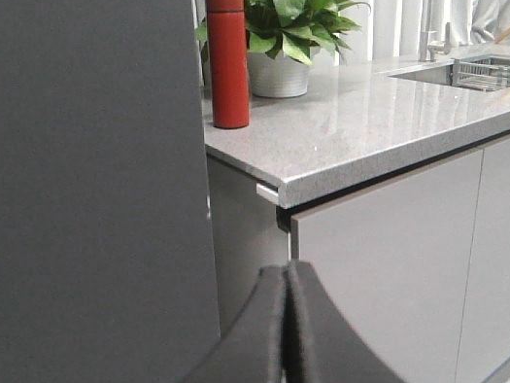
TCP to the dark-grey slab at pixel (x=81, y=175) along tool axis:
24.6 centimeters.
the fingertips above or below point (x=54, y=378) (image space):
Above.
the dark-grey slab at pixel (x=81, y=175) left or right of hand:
Left.
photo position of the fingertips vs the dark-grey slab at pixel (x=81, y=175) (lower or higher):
Lower.
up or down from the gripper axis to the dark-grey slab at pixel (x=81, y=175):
Down.
